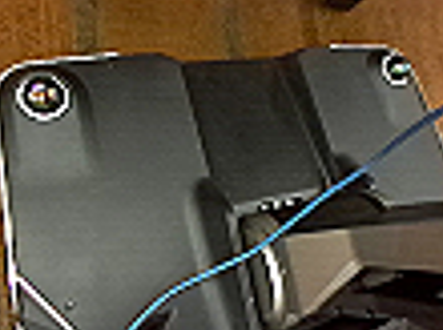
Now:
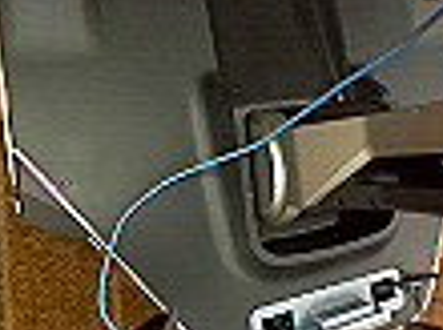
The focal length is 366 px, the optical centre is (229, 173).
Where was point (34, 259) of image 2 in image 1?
out of view
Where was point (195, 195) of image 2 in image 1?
[196, 305]
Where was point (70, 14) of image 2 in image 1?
[70, 142]
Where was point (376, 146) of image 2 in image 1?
[364, 258]
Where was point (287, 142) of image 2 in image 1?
[281, 250]
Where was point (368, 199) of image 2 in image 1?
[365, 308]
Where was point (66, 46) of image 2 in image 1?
[67, 172]
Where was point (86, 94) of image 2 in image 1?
[86, 215]
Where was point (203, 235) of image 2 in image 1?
out of view
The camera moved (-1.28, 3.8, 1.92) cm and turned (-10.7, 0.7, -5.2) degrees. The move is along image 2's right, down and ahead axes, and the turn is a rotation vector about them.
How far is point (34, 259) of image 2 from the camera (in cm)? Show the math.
Same point in image 1: out of view, so can't triangulate
Depth by eye ≈ 64.2 cm
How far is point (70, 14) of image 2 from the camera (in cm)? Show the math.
Same point in image 1: (70, 142)
Lens distortion: small
Corrected for the turn = (70, 142) rotated by (10.7, -0.7, 5.2) degrees = (65, 56)
Disparity in y = 56 − 14 = 42 px
Pixels from centre = 56 − 173 = -117 px
Depth = (focal length × move down − pixels from centre × move ahead) / disparity = (366 × 3.8 − (-117) × 1.92) / 42 = (1390.8 − (-224.64)) / 42 = 1615.44 / 42 = 38.5 cm
